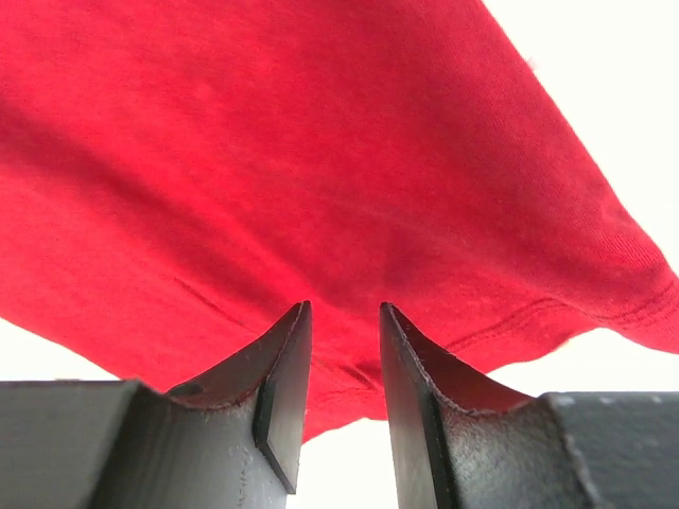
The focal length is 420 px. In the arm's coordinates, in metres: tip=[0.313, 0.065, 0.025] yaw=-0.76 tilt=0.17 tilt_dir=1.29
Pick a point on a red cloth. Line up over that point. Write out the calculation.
Red cloth: pixel (159, 241)
Where the gripper would land: (347, 284)
Error right in the picture ≈ -0.069 m
Error up in the picture ≈ 0.017 m
Picture right, in the arm's axes = (cos(yaw), sin(yaw)) = (cos(-0.76), sin(-0.76)) = (0.725, -0.689)
Picture up, in the arm's axes = (-sin(yaw), cos(yaw)) = (0.689, 0.725)
Move = error right × picture right + error up × picture up = -0.069 × (0.725, -0.689) + 0.017 × (0.689, 0.725) = (-0.038, 0.060) m
New position = tip + move = (0.313, 0.065) + (-0.038, 0.060) = (0.275, 0.125) m
Length of the move = √((-0.038)² + 0.060²) = 0.071 m
Lined up to begin with (within 0.02 m)? 0.071 ≥ 0.02, so no
